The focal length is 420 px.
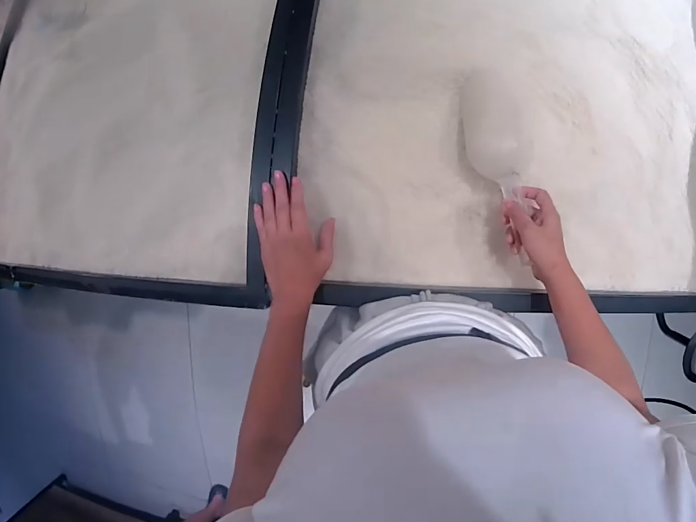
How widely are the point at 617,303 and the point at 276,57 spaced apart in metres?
0.642

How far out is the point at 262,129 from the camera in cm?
58.9

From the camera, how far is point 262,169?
23.10 inches

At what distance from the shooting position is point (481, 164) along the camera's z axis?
57.0 centimetres

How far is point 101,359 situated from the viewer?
74.40 inches

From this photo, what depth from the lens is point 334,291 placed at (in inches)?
23.83

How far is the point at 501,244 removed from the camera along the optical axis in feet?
2.047

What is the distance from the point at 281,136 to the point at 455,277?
0.336 m

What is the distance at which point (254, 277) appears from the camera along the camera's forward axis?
607 mm

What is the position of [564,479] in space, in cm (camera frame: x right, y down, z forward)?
(10.6, 11.5, 17.4)

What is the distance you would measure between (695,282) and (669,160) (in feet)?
0.809

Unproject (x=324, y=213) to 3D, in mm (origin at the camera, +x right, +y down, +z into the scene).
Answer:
(-37, -73, 646)

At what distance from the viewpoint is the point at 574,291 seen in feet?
1.523

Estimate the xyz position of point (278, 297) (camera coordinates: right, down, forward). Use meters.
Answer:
(-0.091, 0.046, 0.542)

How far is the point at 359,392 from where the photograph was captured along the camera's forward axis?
265 millimetres
